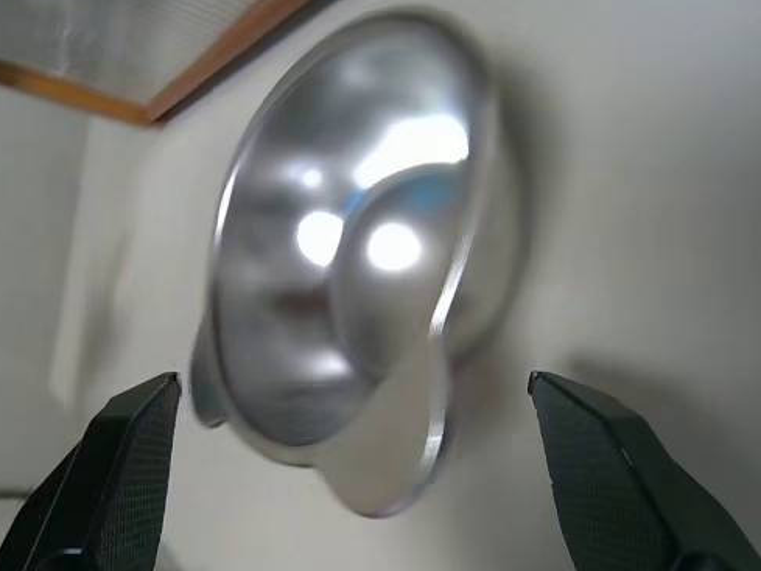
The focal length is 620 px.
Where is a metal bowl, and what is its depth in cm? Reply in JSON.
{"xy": [344, 265], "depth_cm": 20.5}
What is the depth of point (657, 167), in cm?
13.0
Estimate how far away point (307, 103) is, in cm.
19.3
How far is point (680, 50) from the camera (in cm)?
13.0
